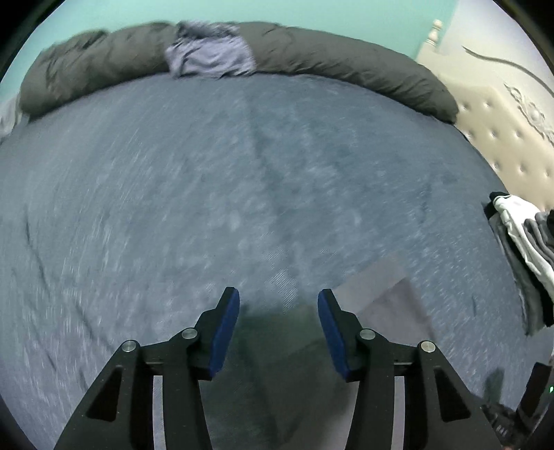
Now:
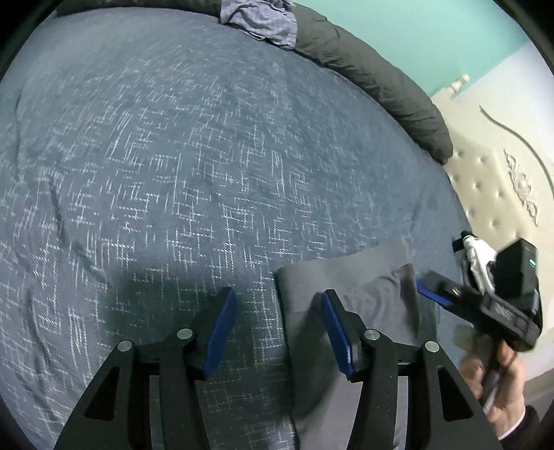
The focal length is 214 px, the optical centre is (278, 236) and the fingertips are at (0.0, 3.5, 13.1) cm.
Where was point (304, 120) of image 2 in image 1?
[270, 156]
